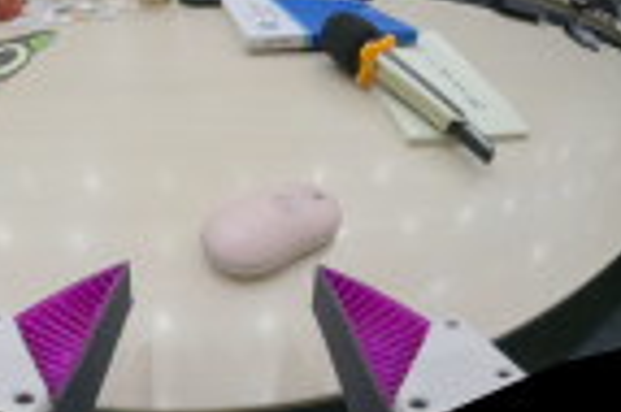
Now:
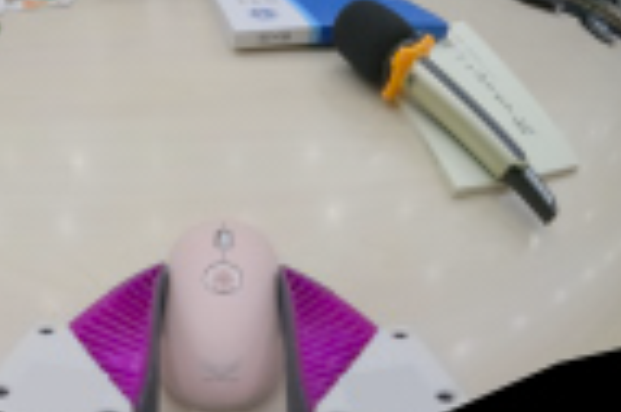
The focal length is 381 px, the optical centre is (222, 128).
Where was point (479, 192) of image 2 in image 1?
[431, 144]
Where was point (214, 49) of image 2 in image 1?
[230, 52]
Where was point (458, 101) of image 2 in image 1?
[410, 80]
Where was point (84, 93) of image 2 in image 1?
[136, 78]
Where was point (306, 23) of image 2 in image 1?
[301, 32]
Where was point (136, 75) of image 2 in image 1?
[174, 68]
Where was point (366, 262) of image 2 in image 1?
[339, 178]
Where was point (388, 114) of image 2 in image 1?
[361, 94]
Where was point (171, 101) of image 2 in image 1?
[201, 84]
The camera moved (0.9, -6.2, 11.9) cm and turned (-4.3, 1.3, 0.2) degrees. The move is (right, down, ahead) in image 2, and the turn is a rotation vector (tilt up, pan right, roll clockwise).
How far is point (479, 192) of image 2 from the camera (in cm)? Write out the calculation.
Match in image 1: (431, 144)
Lens distortion: too large to triangulate
Estimated depth ≈ 25.1 cm
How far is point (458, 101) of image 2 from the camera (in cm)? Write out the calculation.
Match in image 1: (410, 80)
Lens distortion: too large to triangulate
Estimated depth ≈ 26.8 cm
